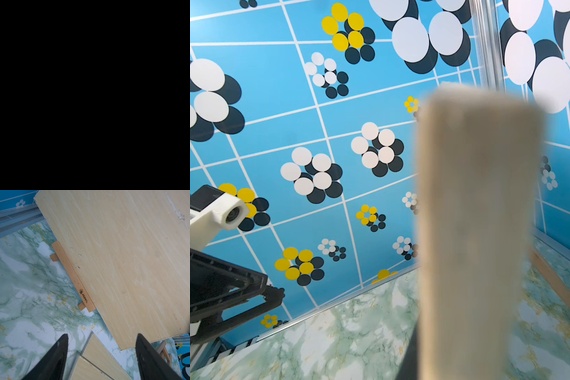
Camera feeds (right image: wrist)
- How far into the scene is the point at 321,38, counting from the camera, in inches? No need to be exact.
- The camera is 17 in from the point at 321,38.
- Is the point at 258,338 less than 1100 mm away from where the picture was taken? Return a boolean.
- True
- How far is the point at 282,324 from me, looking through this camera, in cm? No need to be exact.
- Estimated at 57 cm.
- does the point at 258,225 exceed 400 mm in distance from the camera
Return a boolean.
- True
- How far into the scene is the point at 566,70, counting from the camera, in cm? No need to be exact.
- I'd estimate 30 cm.
